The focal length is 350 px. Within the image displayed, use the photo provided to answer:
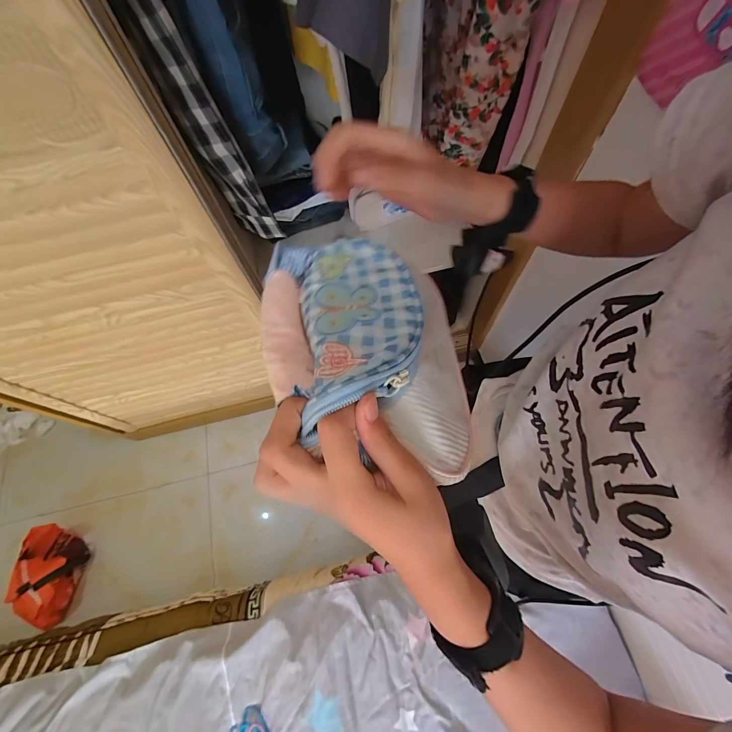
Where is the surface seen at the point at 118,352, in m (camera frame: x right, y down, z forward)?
(-0.576, -0.031, 0.806)

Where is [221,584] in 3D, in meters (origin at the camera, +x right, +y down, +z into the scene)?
(-0.499, 0.752, 1.196)

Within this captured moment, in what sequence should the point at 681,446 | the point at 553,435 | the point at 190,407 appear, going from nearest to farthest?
the point at 681,446 < the point at 553,435 < the point at 190,407

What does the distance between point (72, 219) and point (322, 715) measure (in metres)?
0.94

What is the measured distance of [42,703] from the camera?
0.65 meters

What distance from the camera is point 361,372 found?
6.99 inches

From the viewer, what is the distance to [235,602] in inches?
29.52

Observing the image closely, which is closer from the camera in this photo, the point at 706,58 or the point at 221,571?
the point at 706,58

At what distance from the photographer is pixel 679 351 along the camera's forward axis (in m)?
0.18

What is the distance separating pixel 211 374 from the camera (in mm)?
1019

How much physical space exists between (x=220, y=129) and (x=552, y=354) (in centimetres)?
54.6

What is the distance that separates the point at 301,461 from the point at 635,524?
0.598 feet

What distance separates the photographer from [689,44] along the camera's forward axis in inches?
16.04

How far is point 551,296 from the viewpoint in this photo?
3.581 feet

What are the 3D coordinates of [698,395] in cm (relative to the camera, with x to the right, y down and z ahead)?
(16.0, 1.4, 16.7)

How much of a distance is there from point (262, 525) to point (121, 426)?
59.7cm

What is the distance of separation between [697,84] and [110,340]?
0.95 m

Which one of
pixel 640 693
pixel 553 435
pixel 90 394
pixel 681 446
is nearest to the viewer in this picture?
pixel 681 446

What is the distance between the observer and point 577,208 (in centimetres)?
32.6

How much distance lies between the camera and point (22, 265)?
546 mm

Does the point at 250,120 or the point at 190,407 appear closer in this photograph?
the point at 250,120

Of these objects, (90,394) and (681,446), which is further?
(90,394)

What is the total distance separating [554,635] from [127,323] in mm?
1012
